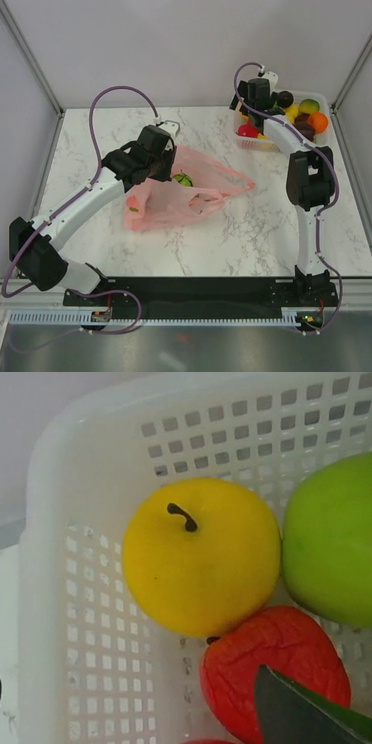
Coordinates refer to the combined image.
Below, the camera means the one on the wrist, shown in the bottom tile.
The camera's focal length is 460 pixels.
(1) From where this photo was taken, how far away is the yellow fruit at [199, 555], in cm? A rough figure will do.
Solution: about 20 centimeters
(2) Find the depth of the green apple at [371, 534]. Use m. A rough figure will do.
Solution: about 0.18 meters
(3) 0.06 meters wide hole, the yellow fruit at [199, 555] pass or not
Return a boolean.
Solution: false
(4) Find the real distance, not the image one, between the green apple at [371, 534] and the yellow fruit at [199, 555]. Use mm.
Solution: about 70 millimeters
